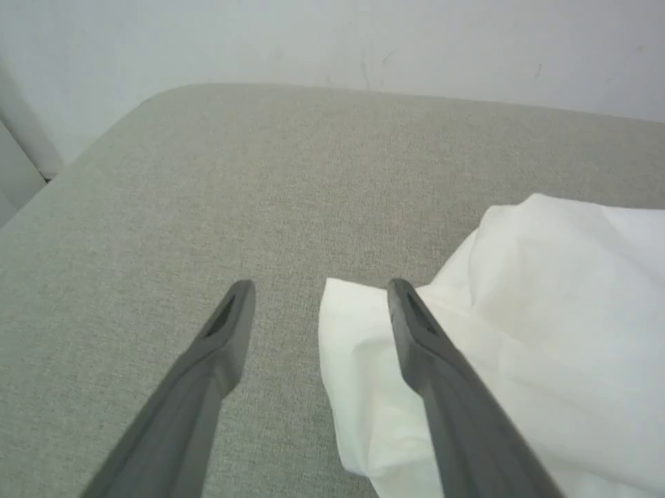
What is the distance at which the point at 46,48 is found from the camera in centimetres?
58.2

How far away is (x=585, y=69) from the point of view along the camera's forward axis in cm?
50.0

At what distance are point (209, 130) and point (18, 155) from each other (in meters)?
0.693

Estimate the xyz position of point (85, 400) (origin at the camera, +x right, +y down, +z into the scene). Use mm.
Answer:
(-127, 78, 167)

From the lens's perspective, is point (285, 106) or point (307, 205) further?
point (285, 106)

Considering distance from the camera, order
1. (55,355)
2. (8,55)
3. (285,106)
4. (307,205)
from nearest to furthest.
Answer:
(55,355)
(307,205)
(285,106)
(8,55)

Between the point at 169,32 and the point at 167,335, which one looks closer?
the point at 167,335

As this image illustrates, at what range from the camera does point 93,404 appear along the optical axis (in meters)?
0.166

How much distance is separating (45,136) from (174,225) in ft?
2.380

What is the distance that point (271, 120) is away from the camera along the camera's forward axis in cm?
33.9

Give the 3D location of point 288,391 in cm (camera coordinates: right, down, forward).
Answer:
(-2.2, 7.3, 17.0)

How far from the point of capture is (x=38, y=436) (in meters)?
0.155

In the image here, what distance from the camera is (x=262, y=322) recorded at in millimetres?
193

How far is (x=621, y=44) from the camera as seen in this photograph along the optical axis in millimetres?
468

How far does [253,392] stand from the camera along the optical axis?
17.0 cm

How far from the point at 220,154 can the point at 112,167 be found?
0.326 feet

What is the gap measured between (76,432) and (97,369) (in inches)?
1.28
